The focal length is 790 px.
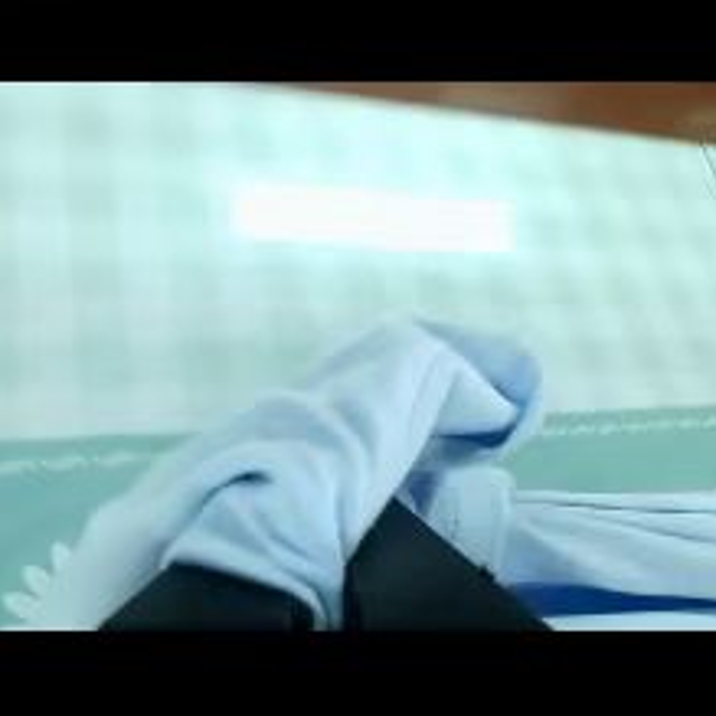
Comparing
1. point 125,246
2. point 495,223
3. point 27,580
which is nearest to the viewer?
point 27,580

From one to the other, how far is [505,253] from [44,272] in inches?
16.90

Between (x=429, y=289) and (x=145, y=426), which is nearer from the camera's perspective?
(x=145, y=426)

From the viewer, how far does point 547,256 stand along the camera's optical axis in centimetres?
79.8

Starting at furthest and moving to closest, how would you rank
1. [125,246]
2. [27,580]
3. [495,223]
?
[495,223] → [125,246] → [27,580]

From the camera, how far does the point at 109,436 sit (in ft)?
1.751

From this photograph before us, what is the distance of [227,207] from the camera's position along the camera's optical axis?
0.666 m

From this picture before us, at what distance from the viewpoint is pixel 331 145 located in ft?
2.447

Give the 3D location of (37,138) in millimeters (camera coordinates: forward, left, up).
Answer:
(621, 255, 175)

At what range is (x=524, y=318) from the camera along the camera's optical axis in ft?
2.456

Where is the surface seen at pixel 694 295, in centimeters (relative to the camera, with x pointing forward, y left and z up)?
(86.5, -36.6, 6.8)

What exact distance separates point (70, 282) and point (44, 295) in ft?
0.073

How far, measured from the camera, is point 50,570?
0.480 m

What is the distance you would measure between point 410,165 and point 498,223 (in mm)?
106

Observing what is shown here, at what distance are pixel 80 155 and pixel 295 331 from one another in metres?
0.225

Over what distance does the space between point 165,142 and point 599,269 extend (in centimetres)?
45.2

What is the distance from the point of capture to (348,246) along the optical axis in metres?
0.700

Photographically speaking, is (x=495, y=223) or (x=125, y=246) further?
(x=495, y=223)

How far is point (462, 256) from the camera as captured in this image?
2.463ft

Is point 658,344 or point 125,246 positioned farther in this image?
point 658,344

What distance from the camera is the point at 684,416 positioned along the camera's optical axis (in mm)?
774

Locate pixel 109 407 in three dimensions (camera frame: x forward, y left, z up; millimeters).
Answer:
(544, 174, -34)

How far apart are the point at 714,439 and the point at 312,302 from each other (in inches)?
16.71
